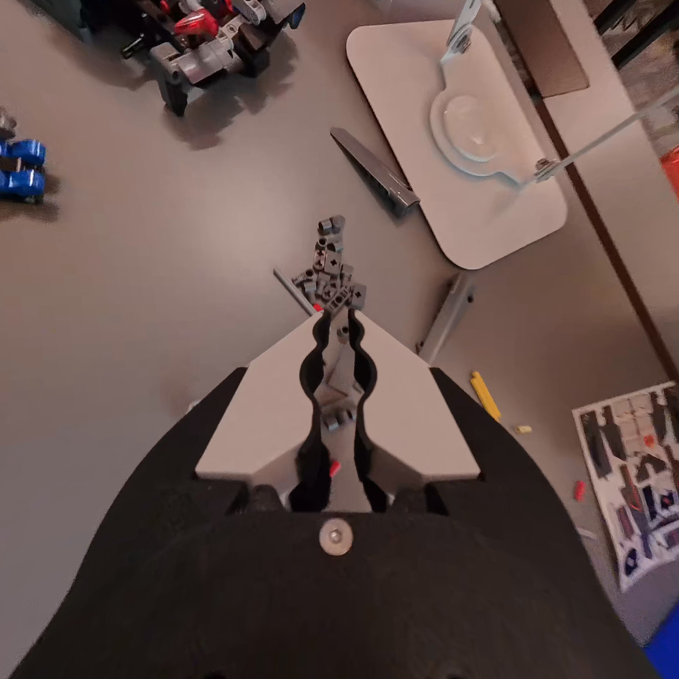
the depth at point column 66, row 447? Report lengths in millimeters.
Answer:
About 147 millimeters from the camera.
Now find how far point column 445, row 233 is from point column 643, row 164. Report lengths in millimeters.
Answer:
About 328 millimeters apart.
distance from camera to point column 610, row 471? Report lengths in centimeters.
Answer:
Depth: 25.6 centimeters.
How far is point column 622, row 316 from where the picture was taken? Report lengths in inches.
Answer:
About 11.6 inches.
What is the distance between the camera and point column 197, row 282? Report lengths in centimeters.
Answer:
It's roughly 17.8 centimeters from the lens.
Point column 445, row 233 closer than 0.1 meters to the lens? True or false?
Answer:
False
